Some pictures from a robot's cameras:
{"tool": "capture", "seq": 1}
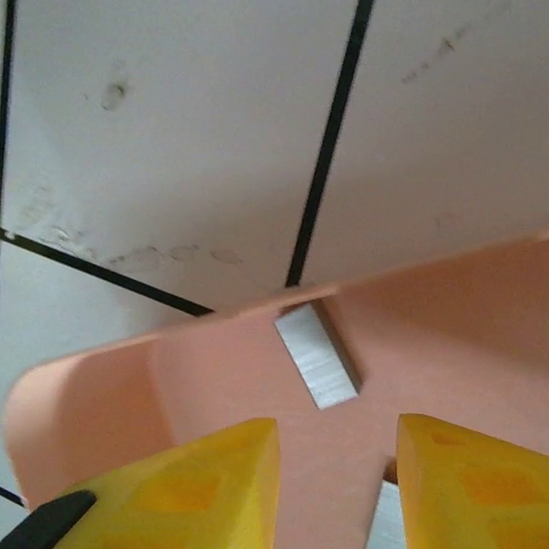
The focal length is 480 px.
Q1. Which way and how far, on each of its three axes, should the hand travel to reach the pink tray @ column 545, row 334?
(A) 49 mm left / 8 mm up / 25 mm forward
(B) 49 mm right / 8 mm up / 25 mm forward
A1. B

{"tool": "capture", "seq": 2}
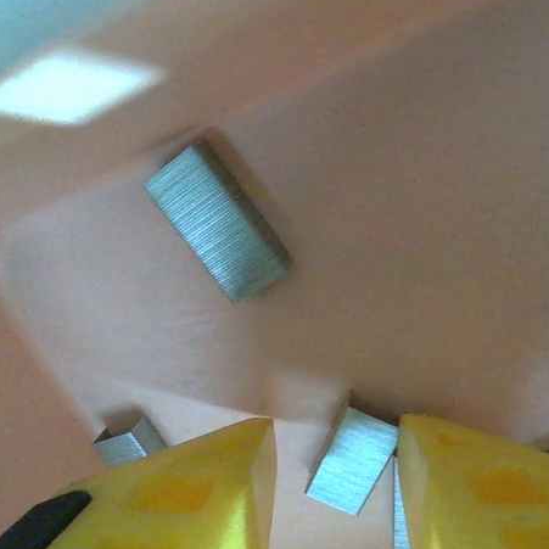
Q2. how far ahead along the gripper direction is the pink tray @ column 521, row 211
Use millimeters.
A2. 5 mm

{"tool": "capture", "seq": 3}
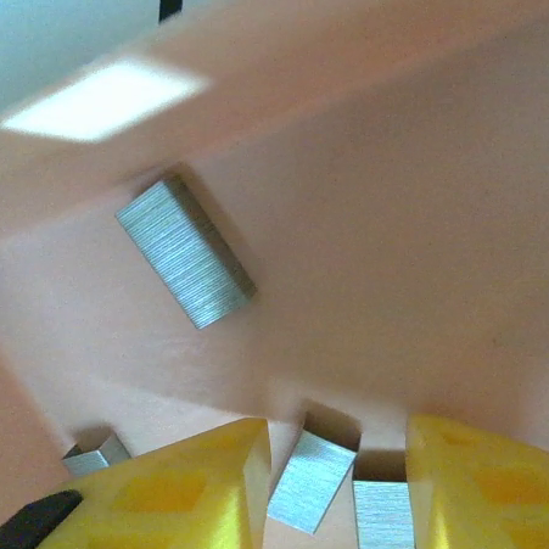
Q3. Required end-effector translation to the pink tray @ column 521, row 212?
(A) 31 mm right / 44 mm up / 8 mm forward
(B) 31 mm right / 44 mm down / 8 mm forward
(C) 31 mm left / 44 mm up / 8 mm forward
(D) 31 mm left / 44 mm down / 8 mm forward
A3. A

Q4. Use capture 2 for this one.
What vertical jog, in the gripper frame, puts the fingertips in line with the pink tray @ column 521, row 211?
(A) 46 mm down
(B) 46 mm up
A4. B

